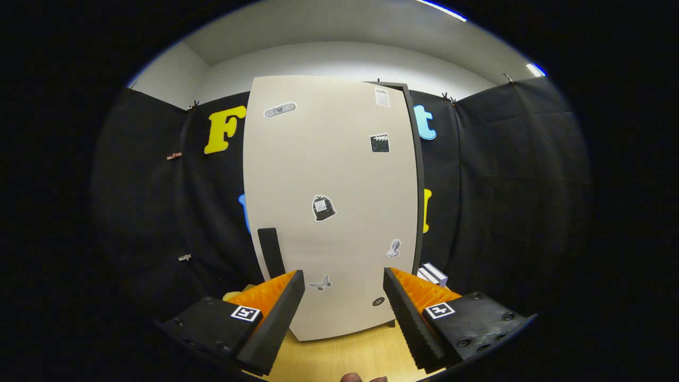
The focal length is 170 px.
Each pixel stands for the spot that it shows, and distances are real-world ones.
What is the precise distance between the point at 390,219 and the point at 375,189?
0.075 meters

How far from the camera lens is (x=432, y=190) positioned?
92.0 centimetres

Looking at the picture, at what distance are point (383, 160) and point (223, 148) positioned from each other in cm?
85.5

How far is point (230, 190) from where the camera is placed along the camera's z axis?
0.743m

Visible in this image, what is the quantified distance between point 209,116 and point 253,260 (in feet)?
3.246

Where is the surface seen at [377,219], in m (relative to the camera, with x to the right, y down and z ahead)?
(0.062, 0.045, 0.314)

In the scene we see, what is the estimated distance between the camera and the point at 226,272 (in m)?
0.745

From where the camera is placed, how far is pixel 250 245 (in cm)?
76.4

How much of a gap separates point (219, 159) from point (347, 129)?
0.803 meters

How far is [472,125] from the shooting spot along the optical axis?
0.774 meters

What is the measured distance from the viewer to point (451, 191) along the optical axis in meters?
0.934

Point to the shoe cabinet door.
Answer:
[329, 212]

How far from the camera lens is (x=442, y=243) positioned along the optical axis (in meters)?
0.969

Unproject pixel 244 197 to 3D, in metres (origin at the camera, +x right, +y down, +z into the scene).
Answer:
(-0.489, -0.005, 0.755)

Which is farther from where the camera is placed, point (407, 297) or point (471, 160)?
point (471, 160)

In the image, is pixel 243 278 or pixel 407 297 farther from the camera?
pixel 243 278

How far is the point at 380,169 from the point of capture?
306mm

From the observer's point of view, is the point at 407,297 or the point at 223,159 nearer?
the point at 407,297
